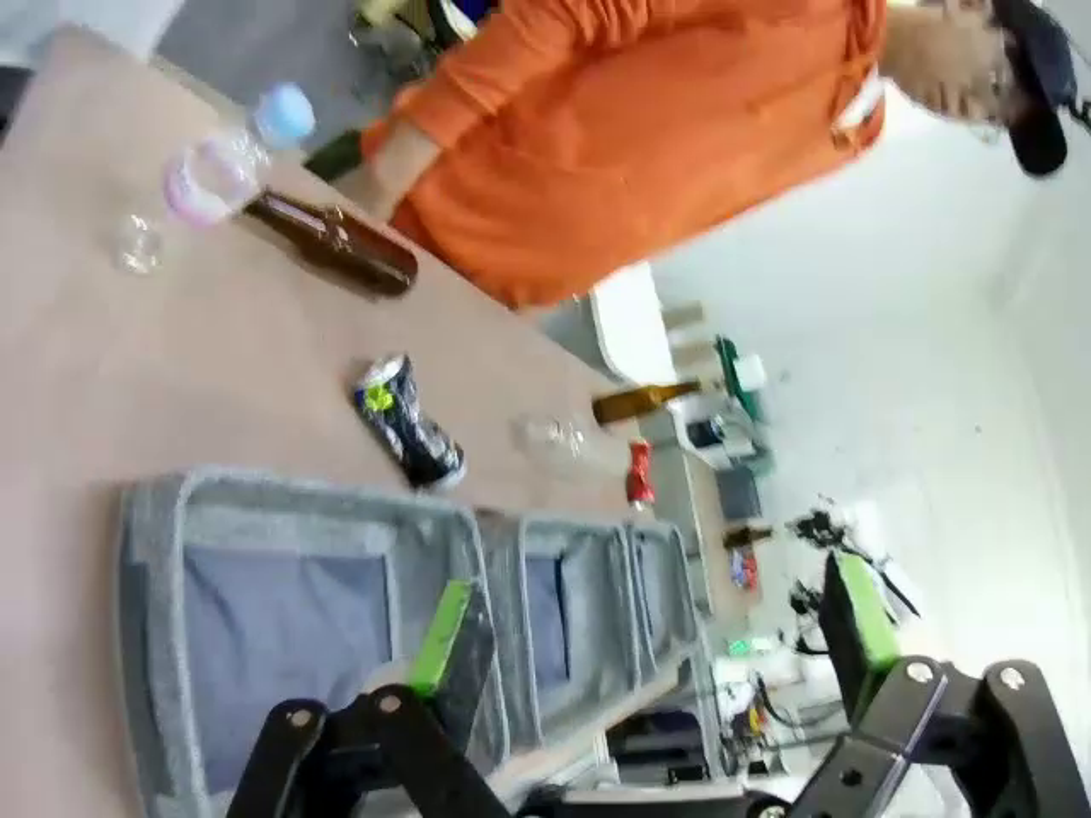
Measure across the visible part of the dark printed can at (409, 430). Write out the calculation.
Actual size ≈ 13.0 cm
Endpoints: (371, 365), (443, 487)
Size in pixels = √((443 - 371)² + (487 - 365)²) = 142 px
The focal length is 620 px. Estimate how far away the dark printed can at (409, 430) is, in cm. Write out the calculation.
Distance = focal length × actual size / size in pixels = 620 × 13.0 / 142 = 56.8 cm
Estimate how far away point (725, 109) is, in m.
0.622
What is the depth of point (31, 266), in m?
0.276
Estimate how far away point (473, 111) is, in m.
0.622
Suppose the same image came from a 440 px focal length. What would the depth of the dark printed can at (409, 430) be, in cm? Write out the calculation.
Distance = focal length × actual size / size in pixels = 440 × 13.0 / 142 = 40.3 cm
